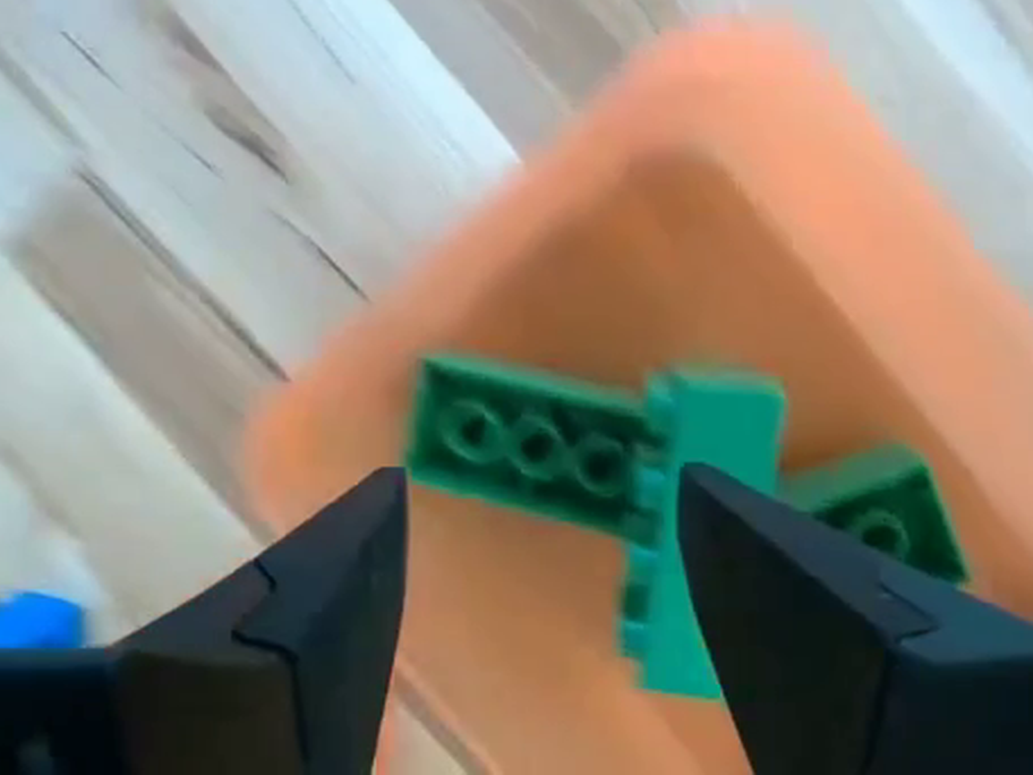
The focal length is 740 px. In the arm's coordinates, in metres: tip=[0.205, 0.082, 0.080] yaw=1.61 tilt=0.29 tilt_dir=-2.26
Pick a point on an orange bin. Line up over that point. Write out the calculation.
Orange bin: at (807, 254)
Spot straight below the gripper: (583, 407)
Gap right in the picture: about 0.051 m
Gap up in the picture: about 0.034 m
Picture right, in the arm's axes = (cos(yaw), sin(yaw)) = (cos(1.61), sin(1.61)) = (-0.039, 0.999)
Picture up, in the arm's axes = (-sin(yaw), cos(yaw)) = (-0.999, -0.039)
Move = gap right * picture right + gap up * picture up = 0.051 * (-0.039, 0.999) + 0.034 * (-0.999, -0.039) = (-0.036, 0.050) m
Target = tip + move = (0.205, 0.082) + (-0.036, 0.050) = (0.169, 0.132) m
Length of the move = sqrt((-0.036)^2 + 0.050^2) = 0.062 m
Lined up before the move (within 0.02 m)? 0.062 >= 0.02, so no
